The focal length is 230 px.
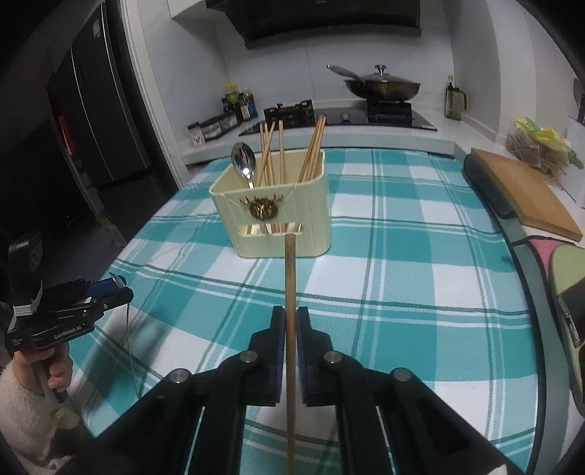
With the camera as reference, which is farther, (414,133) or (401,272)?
(414,133)

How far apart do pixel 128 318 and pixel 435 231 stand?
0.565 metres

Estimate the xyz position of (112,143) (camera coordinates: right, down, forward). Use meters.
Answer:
(-0.928, -0.576, 0.805)

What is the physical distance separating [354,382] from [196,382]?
5.7 centimetres

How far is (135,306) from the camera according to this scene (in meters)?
0.336

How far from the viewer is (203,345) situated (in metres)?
0.266

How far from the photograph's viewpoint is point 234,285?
332mm

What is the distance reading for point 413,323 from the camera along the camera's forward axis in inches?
9.15

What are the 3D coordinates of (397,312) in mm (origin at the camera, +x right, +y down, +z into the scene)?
(135, 74, 249)

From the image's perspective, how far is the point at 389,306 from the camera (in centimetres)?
25.9

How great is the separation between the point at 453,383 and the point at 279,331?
22.1 centimetres

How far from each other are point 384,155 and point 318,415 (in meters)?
0.644

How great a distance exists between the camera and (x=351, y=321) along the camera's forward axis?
0.840 feet

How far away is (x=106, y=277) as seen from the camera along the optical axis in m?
0.417

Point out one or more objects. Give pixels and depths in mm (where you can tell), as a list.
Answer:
- wooden chopstick [290,278]
- cream utensil holder [278,216]: 298 mm
- wooden cutting board [523,194]

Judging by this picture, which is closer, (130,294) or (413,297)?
(130,294)

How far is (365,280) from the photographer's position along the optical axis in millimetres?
295
